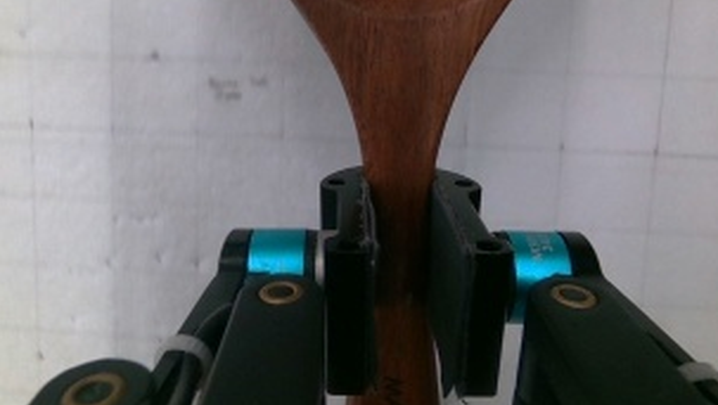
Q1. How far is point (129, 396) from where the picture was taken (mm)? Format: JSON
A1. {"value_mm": 50}

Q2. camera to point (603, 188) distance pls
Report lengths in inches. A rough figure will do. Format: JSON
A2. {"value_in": 5}

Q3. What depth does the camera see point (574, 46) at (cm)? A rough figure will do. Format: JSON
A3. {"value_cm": 13}

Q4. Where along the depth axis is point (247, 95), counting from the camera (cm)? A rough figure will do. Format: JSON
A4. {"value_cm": 13}

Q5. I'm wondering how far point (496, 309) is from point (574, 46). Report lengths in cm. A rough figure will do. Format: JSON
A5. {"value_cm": 9}

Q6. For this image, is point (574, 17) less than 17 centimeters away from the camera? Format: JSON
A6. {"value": true}

